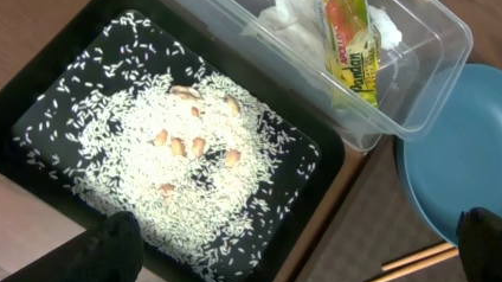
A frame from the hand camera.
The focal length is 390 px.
Prompt: So is the yellow snack wrapper at x=351, y=44 left of the fingers, or right of them?
Response: Pretty sure it's right.

Prompt: how far forward must the claw go to be level with the white tissue at x=290, y=20
Response: 32.7cm from the fingertips.

Prompt: What depth would a depth sensor at the camera report for the black tray at x=14, y=111?
Response: Somewhere near 33.0cm.

Prompt: Where does the black tray at x=14, y=111 sit, left or right, with respect to the gripper?
Response: left

